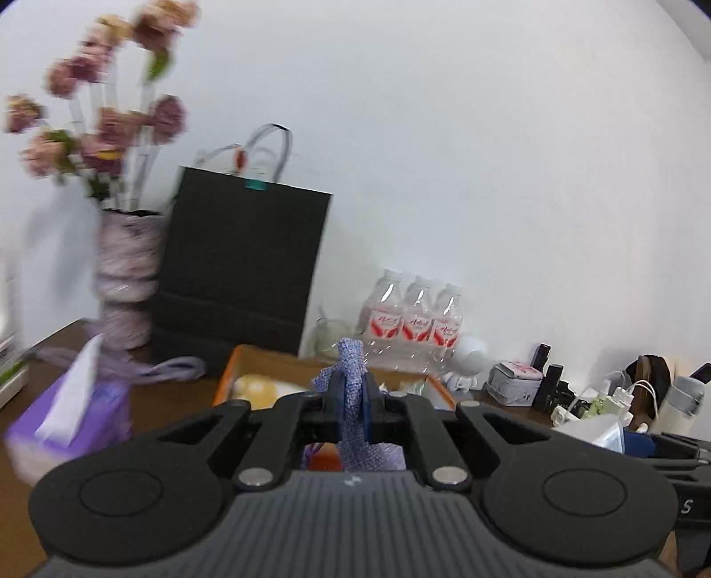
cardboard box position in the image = (267, 360)
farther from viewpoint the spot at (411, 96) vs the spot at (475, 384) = the spot at (475, 384)
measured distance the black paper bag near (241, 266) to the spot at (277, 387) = 0.188 meters
